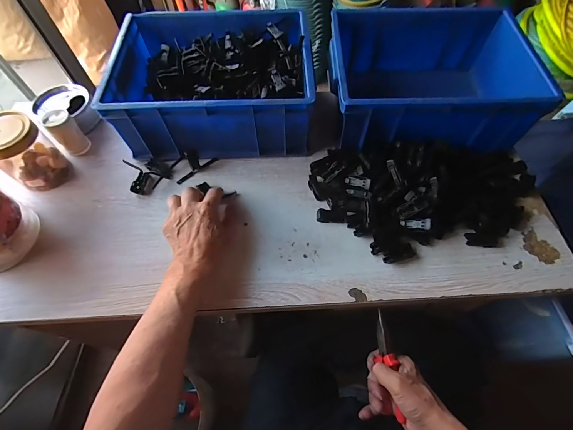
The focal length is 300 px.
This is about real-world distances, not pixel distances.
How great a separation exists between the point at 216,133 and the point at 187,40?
0.21 metres

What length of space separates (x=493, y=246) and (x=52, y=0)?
6.403ft

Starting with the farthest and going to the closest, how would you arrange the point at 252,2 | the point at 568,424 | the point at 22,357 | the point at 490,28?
the point at 252,2, the point at 22,357, the point at 568,424, the point at 490,28

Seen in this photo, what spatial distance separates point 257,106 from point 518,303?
0.58 metres

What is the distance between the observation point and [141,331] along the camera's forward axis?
0.35 meters

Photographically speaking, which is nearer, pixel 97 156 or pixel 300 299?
pixel 300 299

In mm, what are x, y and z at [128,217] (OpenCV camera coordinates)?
(-266, 5, 513)

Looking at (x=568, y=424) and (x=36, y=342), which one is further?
(x=36, y=342)

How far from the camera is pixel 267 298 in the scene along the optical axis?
0.44 meters

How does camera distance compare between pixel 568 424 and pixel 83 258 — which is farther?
pixel 568 424

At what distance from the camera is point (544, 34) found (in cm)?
144.8

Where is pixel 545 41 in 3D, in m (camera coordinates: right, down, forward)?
(1.212, -0.811, 1.424)

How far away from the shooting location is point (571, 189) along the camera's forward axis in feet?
2.50

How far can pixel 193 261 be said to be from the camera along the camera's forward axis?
412mm

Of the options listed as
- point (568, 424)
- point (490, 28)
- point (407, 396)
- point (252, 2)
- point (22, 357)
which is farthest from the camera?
point (252, 2)

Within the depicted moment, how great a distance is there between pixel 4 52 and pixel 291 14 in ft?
6.96

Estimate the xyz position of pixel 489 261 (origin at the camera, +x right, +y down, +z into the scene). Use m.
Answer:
(0.313, 0.072, 0.460)

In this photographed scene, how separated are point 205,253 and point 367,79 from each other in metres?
0.52

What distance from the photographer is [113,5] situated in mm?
1643

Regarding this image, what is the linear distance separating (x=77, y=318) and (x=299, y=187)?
0.39 metres

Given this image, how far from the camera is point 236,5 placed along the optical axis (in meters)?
1.60

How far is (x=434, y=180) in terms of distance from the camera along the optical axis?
0.45 metres

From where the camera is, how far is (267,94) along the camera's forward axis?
53.1cm
